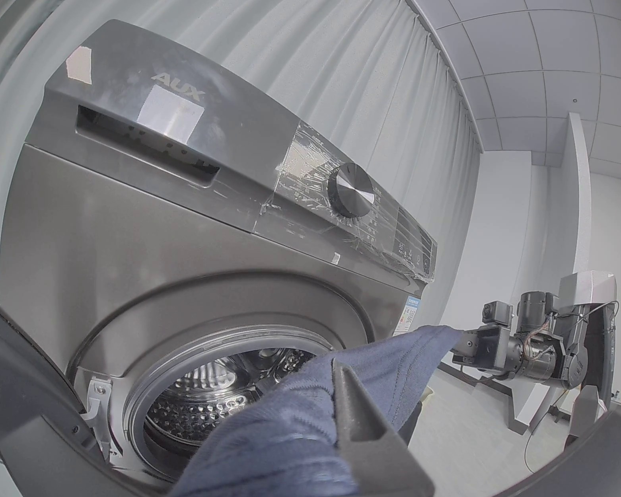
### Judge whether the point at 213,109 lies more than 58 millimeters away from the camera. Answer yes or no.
yes

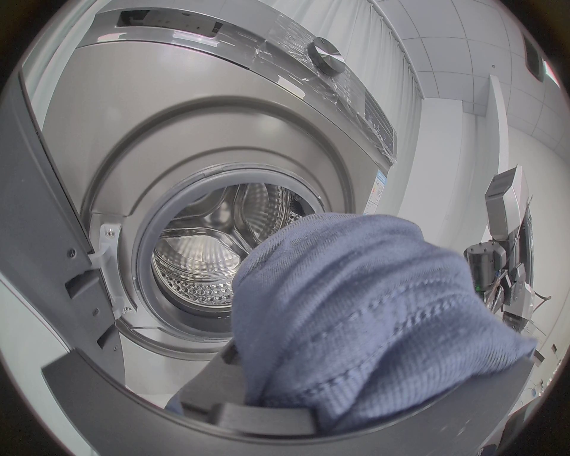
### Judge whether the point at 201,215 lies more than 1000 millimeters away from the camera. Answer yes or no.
no

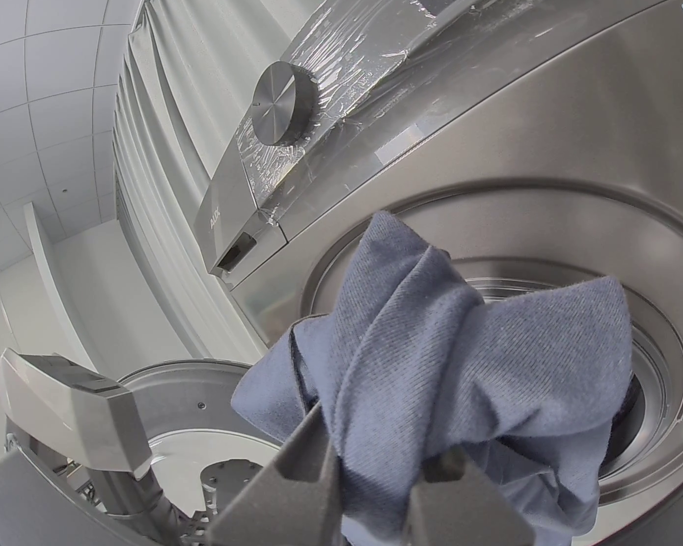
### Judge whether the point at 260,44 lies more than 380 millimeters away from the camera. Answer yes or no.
yes

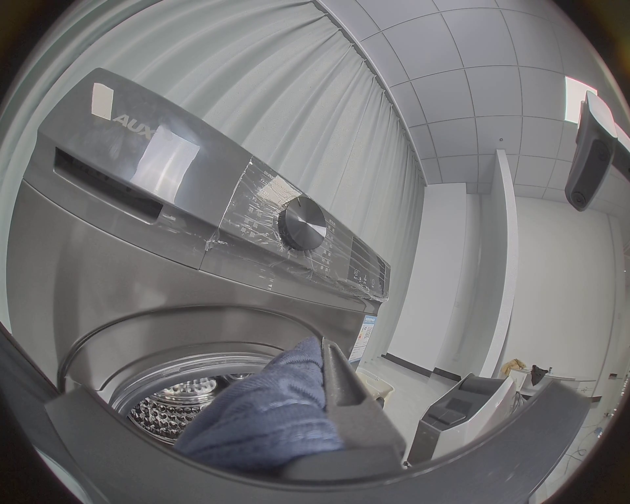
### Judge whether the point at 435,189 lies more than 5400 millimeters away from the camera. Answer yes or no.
no

